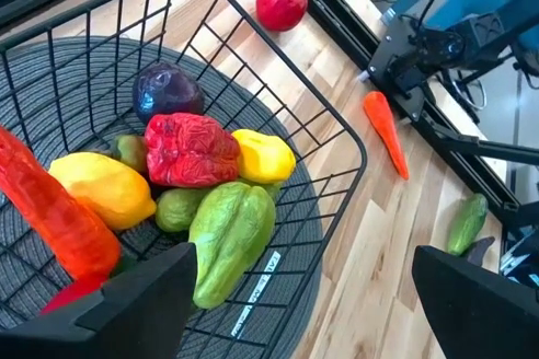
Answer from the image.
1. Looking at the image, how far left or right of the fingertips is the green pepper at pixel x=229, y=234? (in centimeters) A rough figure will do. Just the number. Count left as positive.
5
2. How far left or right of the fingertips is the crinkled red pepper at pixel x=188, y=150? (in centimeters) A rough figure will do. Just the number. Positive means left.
8
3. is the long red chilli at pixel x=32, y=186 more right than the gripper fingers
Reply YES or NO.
NO
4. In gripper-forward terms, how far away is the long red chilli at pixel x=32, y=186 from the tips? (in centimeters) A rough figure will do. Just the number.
10
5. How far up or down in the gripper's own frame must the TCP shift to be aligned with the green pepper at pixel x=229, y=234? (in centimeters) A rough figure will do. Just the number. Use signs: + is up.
-6
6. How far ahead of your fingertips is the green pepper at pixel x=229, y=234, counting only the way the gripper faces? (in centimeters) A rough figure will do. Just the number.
14
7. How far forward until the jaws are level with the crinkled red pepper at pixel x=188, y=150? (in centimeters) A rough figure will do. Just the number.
17
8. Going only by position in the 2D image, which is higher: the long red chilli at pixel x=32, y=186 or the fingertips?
the long red chilli at pixel x=32, y=186
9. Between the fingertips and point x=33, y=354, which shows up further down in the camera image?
point x=33, y=354
